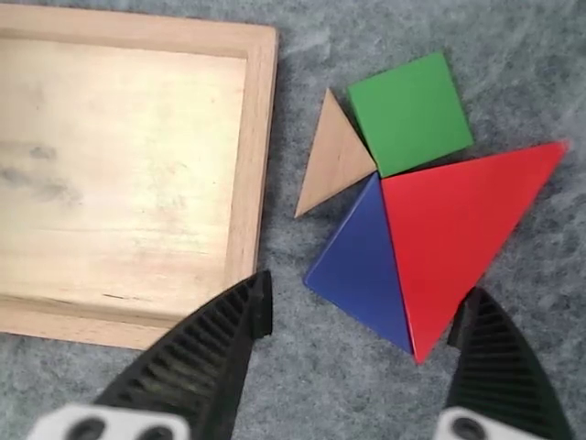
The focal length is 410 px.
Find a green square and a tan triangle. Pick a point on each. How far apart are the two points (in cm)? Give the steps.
Green square: at (408, 112), depth: about 14.8 cm
Tan triangle: at (330, 160), depth: about 15.1 cm
Gap across the image: about 3.2 cm
Depth gap = 15.1 - 14.8 = 0.3 cm
Total distance = sqrt(gap across the image^2 + depth gap^2) = sqrt(3.2^2 + 0.3^2) = 3.2 cm
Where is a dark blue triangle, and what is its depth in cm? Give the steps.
Pixel: (366, 266)
Edges: (304, 280), (395, 263)
Size in pixels = sqrt((395 - 304)^2 + (280 - 263)^2) = 93 px
Physical size: about 3.4 cm
Distance from the camera = focal length * physical size / size in pixels = 410 * 3.4 / 93 = 15.0 cm
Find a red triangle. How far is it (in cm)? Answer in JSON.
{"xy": [459, 229], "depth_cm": 14.8}
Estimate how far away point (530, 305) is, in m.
0.155
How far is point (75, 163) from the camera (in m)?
0.162
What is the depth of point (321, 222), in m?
0.159
